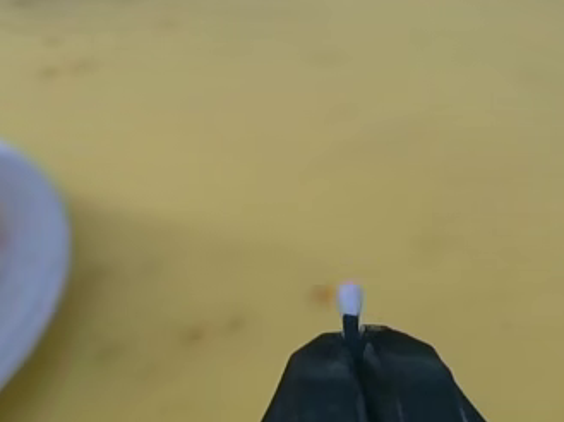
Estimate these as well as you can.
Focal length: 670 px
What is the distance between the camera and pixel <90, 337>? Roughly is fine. Around 0.15 m
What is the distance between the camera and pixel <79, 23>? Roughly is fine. Around 0.26 m
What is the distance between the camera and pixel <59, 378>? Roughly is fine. Around 0.14 m
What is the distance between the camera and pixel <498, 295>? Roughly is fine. Around 0.15 m
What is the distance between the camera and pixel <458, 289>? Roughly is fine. Around 0.16 m
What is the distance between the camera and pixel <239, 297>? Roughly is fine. Around 0.15 m
